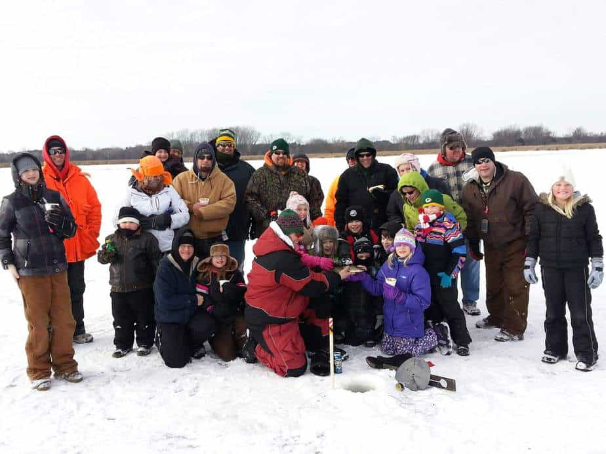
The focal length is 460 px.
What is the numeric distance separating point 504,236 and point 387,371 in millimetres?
2101

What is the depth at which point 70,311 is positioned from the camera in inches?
170

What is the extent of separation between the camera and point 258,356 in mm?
4527

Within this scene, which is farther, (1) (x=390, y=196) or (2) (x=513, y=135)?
(2) (x=513, y=135)

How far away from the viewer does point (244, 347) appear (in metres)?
4.77

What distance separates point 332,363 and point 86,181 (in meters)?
3.51

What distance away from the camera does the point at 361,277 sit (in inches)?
192

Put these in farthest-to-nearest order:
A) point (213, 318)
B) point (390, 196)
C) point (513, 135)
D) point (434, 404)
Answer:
point (513, 135), point (390, 196), point (213, 318), point (434, 404)

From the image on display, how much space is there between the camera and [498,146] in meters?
59.3

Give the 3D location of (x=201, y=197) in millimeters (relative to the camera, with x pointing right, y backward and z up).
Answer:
(-1196, -5449, 348)

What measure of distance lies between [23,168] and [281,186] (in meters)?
2.85

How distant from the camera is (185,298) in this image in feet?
15.3

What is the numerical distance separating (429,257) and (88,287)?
218 inches

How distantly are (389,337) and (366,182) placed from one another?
2084 millimetres

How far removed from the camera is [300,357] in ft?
14.3

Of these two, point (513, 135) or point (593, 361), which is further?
point (513, 135)

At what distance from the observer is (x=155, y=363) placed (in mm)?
4602

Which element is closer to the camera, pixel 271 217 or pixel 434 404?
pixel 434 404

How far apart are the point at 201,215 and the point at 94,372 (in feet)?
6.41

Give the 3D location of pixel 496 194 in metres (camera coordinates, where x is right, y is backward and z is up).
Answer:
(2.16, -5.14, 0.36)

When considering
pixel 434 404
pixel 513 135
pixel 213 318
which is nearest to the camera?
pixel 434 404

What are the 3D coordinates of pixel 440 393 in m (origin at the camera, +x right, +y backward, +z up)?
(1.14, -3.83, -1.38)

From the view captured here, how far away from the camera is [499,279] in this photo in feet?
17.8
